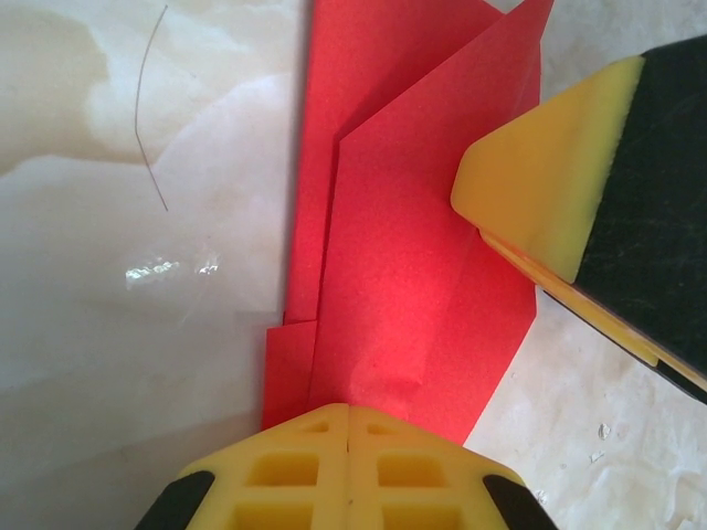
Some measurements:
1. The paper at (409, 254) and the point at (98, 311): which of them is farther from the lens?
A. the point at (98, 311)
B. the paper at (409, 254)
B.
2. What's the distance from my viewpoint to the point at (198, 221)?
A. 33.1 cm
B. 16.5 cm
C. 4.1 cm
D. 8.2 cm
D.
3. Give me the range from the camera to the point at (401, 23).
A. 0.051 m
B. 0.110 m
B.
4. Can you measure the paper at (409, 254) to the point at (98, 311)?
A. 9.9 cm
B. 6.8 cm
B.
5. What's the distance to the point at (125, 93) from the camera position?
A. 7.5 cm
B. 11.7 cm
A.
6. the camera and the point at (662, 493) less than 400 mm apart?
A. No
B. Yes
B.
